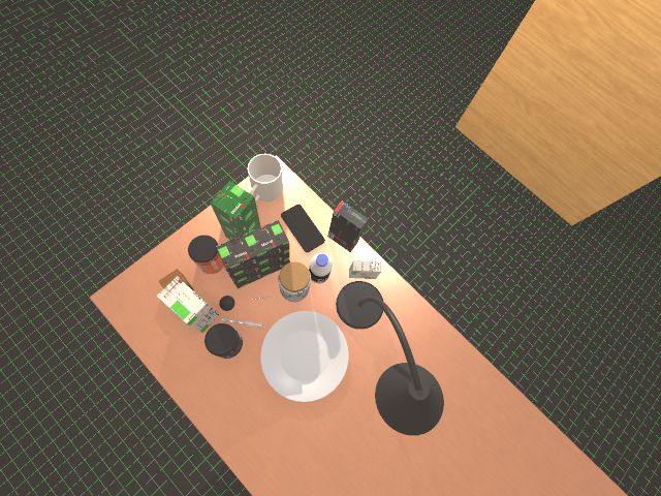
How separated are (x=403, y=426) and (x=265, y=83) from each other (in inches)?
81.68

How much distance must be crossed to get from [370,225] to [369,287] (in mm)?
1012

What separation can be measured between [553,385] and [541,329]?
0.268 m

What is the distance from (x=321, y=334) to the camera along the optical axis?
1.015 meters

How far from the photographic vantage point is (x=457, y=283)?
1.974m

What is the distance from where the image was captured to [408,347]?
0.743m

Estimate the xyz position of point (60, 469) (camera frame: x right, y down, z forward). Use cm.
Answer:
(-109.2, 89.6, 156.1)

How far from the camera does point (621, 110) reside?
1567 mm

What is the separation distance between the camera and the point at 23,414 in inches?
63.46

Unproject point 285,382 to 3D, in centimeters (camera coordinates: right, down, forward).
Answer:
(-11.2, 33.6, 96.3)

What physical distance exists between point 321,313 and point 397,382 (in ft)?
1.050

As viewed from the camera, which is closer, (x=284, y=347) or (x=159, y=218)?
(x=284, y=347)

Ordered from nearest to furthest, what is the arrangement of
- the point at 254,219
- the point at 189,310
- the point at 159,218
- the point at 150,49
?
1. the point at 189,310
2. the point at 254,219
3. the point at 159,218
4. the point at 150,49

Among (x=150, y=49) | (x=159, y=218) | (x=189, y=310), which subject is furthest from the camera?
(x=150, y=49)

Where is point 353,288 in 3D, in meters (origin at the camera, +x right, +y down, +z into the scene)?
(0.063, 0.111, 1.051)

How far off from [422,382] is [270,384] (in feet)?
1.280

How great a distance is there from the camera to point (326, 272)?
980 millimetres

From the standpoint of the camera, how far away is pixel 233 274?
3.002ft

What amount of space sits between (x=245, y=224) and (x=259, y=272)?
5.26 inches

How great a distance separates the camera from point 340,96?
229.3 cm

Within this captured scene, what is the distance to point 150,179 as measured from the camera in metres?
2.011

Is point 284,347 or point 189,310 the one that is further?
point 284,347

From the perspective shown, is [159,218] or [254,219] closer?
[254,219]
